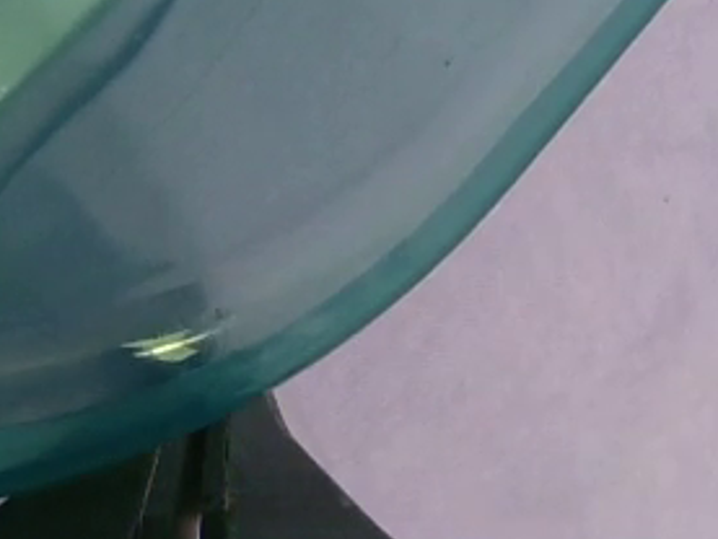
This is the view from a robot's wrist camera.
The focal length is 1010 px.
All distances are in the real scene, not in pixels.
Find the distance between the point at (333, 141) and the point at (312, 389).

About 6cm apart.

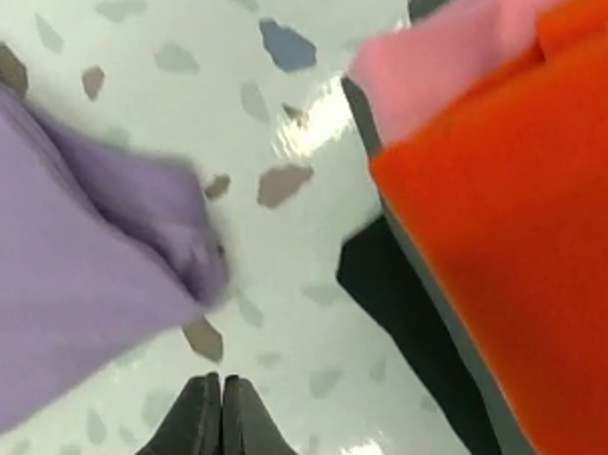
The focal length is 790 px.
Find the distance between the point at (271, 359) and the point at (133, 135).

About 9cm apart.

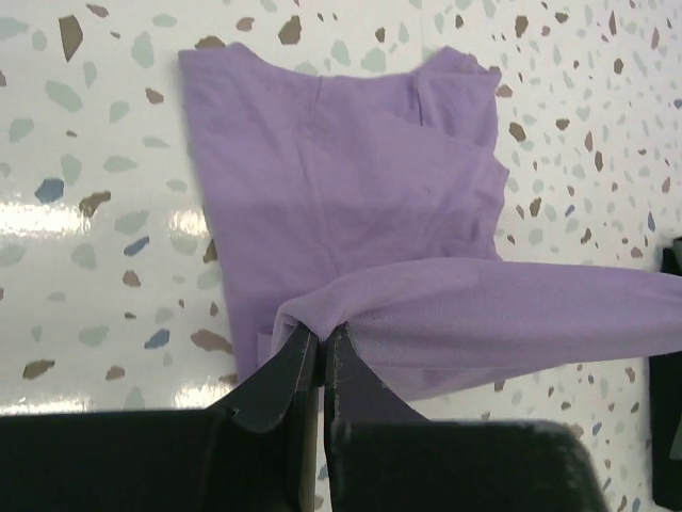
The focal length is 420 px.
Find the distance between the point at (243, 117) and the point at (459, 129).

About 18cm apart.

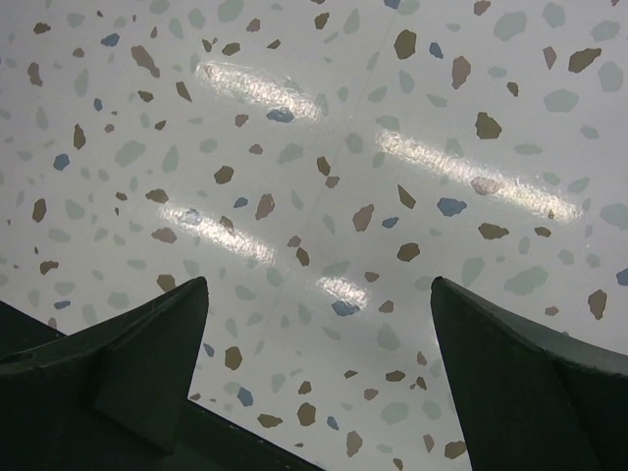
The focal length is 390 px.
Find the distance between the point at (432, 448) and the point at (16, 86).

About 43cm apart.

